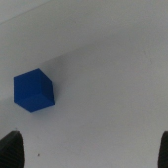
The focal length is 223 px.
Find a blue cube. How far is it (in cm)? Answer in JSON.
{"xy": [34, 90], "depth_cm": 36.9}
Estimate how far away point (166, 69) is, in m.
0.36
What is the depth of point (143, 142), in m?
0.32
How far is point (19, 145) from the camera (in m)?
0.11
